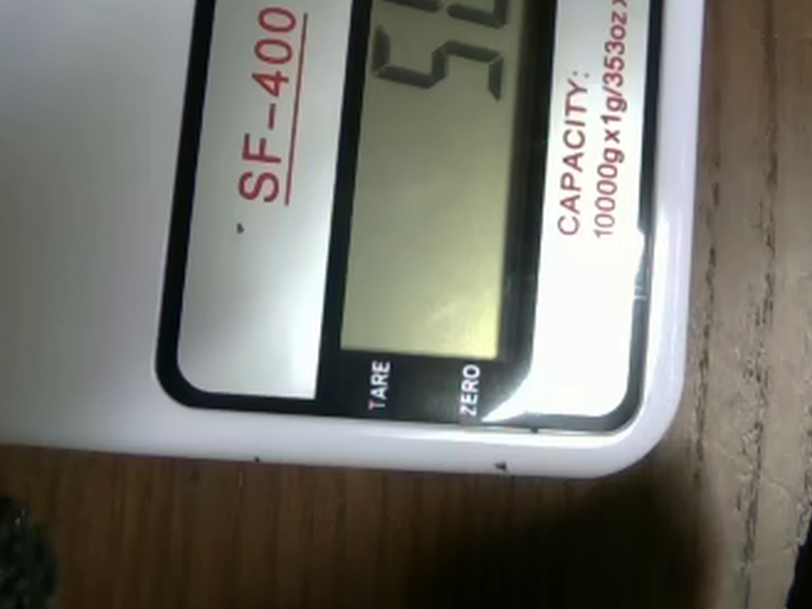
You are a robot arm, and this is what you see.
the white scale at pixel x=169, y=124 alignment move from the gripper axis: 2.8 centimetres to the left; 4.8 centimetres up
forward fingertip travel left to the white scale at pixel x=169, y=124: 1.7 centimetres
